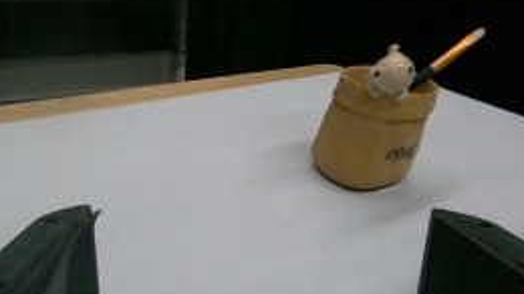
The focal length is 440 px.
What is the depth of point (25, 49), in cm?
159.7
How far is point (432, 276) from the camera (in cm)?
9.0
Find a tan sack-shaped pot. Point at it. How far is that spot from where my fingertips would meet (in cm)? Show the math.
Where the fingertips would meet: pixel (253, 241), depth ≈ 11.4 cm
Tan sack-shaped pot: pixel (375, 133), depth ≈ 31.7 cm
Ahead = object depth − fingertip depth = 31.7 − 11.4 = 20.3 cm
Right of the fingertips ≈ 10.6 cm
Down from the fingertips ≈ -6.4 cm
Total distance = √(ahead² + right² + down²) = √(20.3² + 10.6² + (-6.4)²) = 23.8 cm
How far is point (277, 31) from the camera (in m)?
2.274
